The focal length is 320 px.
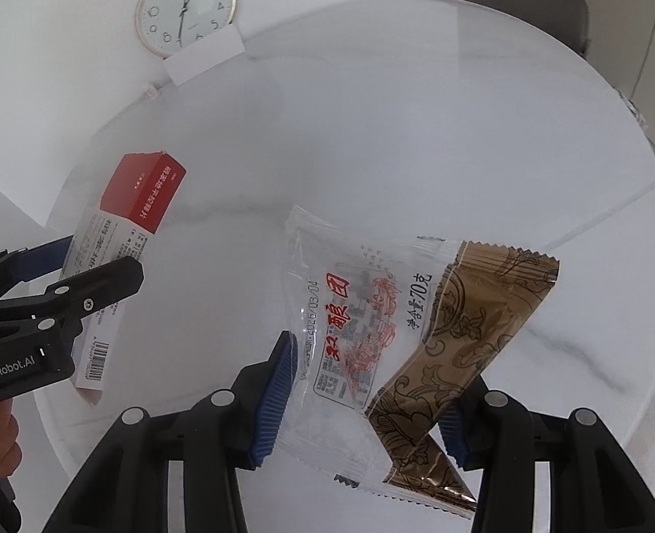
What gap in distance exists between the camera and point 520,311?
0.064 meters

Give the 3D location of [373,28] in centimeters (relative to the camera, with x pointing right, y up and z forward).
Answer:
(7.9, 47.1, 49.2)

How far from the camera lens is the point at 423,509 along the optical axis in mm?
177

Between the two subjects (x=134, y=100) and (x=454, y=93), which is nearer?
(x=454, y=93)

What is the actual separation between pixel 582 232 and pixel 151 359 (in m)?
0.461

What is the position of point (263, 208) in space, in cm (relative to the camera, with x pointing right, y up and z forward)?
(-7.1, 6.3, 33.9)

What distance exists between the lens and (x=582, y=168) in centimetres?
25.4

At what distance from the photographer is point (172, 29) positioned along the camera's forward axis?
511mm

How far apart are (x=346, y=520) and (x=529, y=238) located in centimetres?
28.7

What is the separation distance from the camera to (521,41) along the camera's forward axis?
382 millimetres

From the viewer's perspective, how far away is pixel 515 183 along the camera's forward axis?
270 mm

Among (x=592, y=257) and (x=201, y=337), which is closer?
(x=592, y=257)

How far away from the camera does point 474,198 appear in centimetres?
27.6

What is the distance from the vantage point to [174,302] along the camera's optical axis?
0.319 meters

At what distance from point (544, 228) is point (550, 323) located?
92mm

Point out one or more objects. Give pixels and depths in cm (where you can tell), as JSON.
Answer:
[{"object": "wall clock", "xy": [186, 8]}, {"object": "small white bottle", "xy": [148, 91], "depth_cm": 59.6}, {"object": "brown patterned wrapper", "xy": [477, 318], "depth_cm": 7.0}, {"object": "white card", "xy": [203, 54], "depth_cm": 56.1}, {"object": "clear printed wrapper", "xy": [344, 328]}, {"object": "medicine box", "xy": [124, 236]}]

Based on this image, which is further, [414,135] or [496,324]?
[414,135]

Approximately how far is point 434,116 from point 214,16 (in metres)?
0.580
